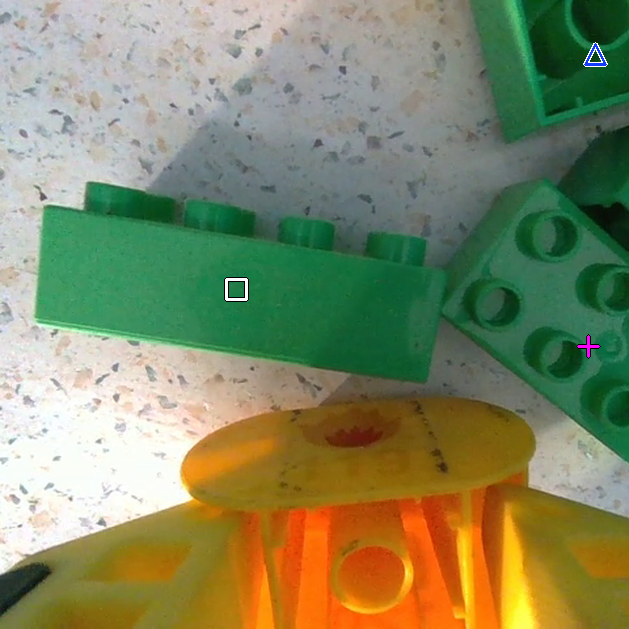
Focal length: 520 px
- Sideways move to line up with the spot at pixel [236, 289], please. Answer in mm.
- Just about 22 millimeters to the left.
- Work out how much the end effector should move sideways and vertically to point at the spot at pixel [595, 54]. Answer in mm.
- 38 millimeters to the right and 74 millimeters up, roughly.
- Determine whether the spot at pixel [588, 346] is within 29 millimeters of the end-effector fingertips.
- no
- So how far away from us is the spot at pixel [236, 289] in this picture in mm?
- Maybe 81 millimeters.
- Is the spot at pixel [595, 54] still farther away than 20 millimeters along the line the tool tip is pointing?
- yes
